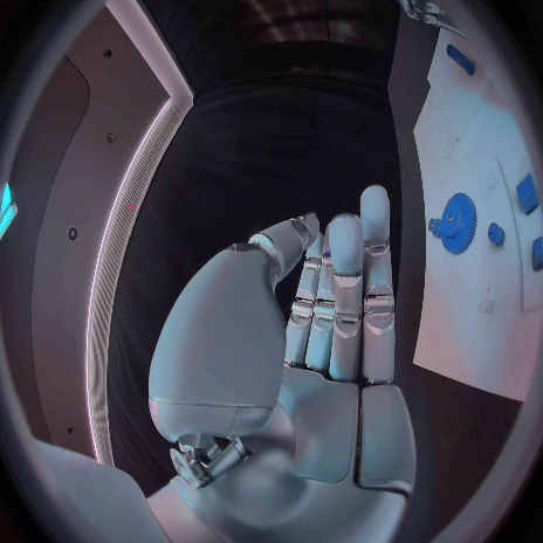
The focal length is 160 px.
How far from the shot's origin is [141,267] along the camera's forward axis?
32.79 inches

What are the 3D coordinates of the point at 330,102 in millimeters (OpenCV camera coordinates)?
(352, -820, 721)

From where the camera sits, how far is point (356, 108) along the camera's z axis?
0.67 metres

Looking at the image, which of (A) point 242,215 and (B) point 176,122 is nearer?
(A) point 242,215

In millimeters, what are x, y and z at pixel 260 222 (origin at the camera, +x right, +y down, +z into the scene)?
(-49, -169, 684)

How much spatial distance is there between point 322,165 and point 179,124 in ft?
4.25

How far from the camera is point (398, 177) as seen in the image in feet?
1.81

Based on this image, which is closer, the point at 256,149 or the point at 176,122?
the point at 256,149

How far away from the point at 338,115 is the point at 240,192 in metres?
0.66

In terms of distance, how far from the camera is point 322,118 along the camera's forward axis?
71.0 cm

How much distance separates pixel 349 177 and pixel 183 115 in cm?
146.0

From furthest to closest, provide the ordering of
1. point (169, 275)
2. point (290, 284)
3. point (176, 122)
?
point (176, 122)
point (169, 275)
point (290, 284)

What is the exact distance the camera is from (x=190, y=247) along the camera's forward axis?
29.75 inches

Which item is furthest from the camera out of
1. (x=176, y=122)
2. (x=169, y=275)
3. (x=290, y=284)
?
(x=176, y=122)

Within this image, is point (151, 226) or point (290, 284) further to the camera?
point (151, 226)

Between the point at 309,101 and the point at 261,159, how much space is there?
18.61 inches

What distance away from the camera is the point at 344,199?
608mm

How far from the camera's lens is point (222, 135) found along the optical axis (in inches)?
33.96

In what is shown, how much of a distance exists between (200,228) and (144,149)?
0.84 m

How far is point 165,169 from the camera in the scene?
95.9cm

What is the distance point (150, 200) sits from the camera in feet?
3.06

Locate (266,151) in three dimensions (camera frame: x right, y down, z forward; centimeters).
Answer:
(-2.9, -50.3, 75.1)

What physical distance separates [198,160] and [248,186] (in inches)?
17.58
